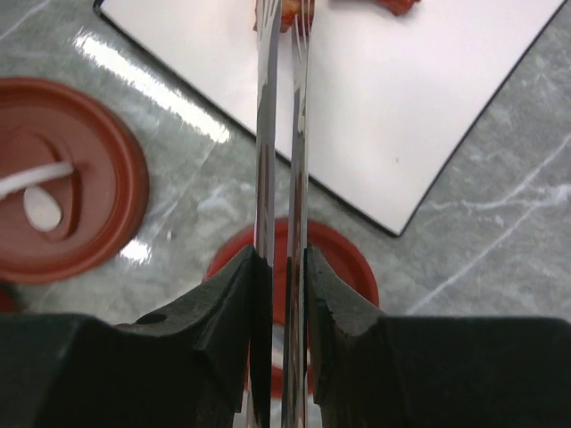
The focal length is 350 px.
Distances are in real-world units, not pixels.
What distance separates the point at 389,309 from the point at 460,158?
0.12 meters

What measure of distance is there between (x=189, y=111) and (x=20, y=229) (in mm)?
116

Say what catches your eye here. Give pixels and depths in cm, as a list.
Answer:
- red lid (352,268): 22.5 cm

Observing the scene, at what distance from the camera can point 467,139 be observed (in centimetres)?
24.5

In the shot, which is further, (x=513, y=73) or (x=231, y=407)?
(x=513, y=73)

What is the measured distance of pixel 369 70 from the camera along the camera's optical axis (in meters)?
0.22

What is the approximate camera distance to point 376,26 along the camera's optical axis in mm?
218

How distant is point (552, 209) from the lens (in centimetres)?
26.0

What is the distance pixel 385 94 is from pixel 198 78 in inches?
4.51

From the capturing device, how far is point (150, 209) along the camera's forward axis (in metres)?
0.22

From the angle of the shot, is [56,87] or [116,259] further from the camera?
[116,259]

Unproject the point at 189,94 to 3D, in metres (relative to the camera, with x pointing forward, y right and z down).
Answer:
(0.215, -0.063, -0.073)

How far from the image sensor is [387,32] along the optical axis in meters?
0.22

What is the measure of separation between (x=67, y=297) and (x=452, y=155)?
260 mm

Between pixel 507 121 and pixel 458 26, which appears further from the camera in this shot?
pixel 507 121

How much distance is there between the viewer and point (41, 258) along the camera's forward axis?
7.74 inches

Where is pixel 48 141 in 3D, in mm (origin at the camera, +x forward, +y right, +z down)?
(193, -135, -39)

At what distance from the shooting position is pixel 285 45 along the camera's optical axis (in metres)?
0.21
